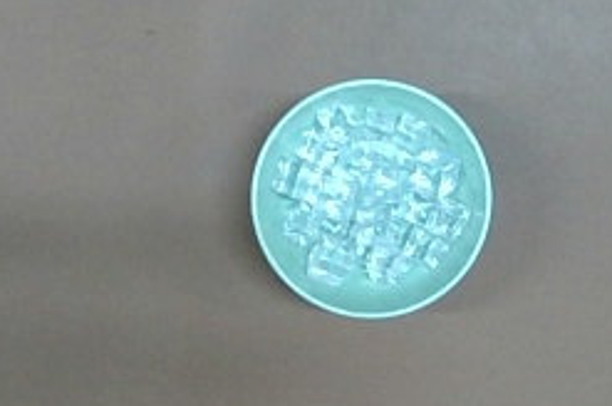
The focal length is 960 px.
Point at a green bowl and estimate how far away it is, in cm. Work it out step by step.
Position in the image: (360, 298)
Opposite edges: (251, 199), (491, 199)
Size in the image = 491 − 251 = 240 px
True size ≈ 13.8 cm
Distance = focal length × true size ÷ size in the image = 960 × 13.8 ÷ 240 = 55.2 cm
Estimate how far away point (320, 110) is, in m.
0.554
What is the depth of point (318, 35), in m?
0.582
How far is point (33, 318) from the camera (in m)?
0.600
